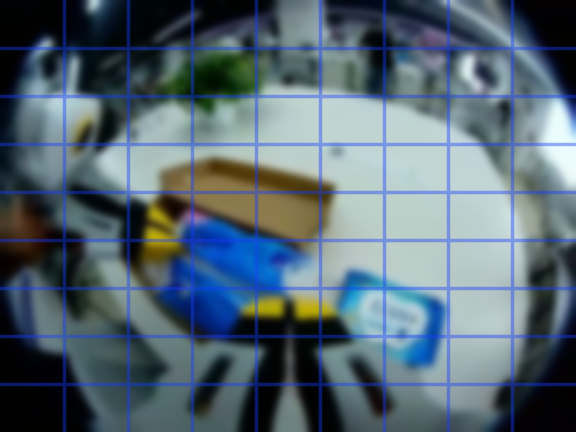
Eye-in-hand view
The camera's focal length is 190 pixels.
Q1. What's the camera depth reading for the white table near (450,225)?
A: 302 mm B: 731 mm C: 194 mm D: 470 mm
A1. A: 302 mm

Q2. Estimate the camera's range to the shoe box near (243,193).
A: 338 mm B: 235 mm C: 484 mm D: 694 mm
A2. A: 338 mm

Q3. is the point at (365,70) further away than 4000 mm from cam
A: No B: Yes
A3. A: No

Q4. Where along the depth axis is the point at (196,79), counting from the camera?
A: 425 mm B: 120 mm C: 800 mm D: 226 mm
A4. A: 425 mm

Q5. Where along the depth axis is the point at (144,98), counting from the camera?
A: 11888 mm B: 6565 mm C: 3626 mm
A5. C: 3626 mm

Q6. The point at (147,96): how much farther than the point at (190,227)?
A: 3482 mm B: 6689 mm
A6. A: 3482 mm

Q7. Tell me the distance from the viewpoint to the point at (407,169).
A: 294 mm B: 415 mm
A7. B: 415 mm

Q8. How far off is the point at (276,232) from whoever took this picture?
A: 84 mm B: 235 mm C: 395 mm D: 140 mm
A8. B: 235 mm

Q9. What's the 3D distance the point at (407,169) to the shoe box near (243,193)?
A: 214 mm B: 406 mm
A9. B: 406 mm

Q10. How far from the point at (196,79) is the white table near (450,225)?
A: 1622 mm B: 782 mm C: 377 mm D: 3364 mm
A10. B: 782 mm

